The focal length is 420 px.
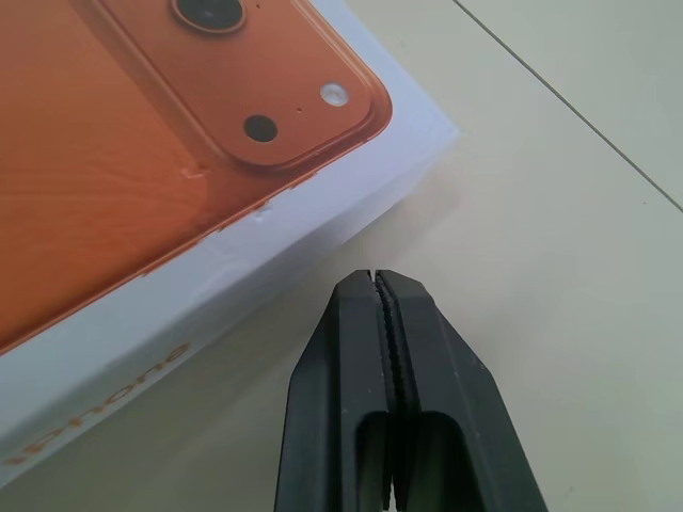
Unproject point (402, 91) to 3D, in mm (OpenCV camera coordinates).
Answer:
(16, -40, 102)

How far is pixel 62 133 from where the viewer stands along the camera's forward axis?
80 mm

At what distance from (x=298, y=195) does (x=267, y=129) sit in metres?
0.016

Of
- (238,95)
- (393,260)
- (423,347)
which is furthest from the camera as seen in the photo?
(393,260)

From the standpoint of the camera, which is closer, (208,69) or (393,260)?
(208,69)

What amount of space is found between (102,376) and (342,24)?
95mm

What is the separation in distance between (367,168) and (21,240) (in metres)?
0.065

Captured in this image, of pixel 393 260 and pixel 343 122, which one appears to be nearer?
pixel 343 122

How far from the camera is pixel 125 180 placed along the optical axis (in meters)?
0.078

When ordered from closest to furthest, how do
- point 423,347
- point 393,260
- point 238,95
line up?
1. point 423,347
2. point 238,95
3. point 393,260

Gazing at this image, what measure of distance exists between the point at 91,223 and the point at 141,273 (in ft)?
0.043

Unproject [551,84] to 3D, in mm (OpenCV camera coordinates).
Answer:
(99, -78, 191)

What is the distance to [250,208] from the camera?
0.267 ft

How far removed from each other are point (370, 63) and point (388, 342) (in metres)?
0.070

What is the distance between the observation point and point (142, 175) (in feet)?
0.260

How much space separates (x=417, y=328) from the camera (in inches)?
2.72

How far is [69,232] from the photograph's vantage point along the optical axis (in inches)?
2.83

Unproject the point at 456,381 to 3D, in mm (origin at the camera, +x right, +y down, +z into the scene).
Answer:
(18, 18, 61)

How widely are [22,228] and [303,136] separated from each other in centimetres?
5.4

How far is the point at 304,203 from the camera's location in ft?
0.276

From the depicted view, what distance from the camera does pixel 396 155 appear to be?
0.309ft

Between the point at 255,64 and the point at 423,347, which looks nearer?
the point at 423,347

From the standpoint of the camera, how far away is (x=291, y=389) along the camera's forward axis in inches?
2.55
